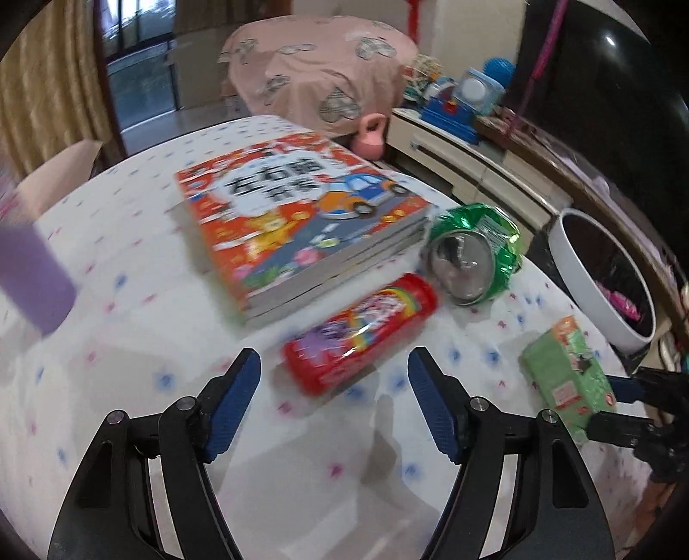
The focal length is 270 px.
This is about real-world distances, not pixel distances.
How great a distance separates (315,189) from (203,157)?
7.80 inches

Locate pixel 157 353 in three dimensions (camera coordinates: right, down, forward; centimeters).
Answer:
(-10.6, 4.3, 13.3)

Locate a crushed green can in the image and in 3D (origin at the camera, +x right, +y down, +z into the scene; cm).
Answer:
(474,254), at (9.2, -1.8, 15.3)

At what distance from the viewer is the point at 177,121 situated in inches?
81.57

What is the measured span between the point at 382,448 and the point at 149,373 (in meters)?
0.138

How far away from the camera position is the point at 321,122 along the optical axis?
1.102 m

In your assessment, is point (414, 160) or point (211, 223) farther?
point (414, 160)

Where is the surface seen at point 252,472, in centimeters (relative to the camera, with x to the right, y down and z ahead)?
(-3.8, 9.2, 10.2)

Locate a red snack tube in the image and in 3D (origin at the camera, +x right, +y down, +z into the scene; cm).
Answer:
(362, 332), at (1.5, 2.3, 12.5)

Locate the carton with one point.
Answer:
[564, 375]

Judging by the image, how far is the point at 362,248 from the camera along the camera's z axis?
0.169 metres

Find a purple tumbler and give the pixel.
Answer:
(30, 276)

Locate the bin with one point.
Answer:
[577,276]

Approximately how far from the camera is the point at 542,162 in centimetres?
61.8

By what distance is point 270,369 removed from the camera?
0.137 m

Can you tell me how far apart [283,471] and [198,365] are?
74 mm

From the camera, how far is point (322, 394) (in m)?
0.131

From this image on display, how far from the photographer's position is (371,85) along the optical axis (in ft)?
3.392

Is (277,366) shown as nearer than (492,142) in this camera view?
Yes

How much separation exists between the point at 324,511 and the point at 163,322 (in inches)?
5.71

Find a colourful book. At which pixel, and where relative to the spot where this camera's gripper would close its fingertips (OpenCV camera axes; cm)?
(302, 211), offset (-2.0, -8.4, 4.7)

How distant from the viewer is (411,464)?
0.108 meters

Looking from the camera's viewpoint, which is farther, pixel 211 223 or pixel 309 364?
pixel 211 223
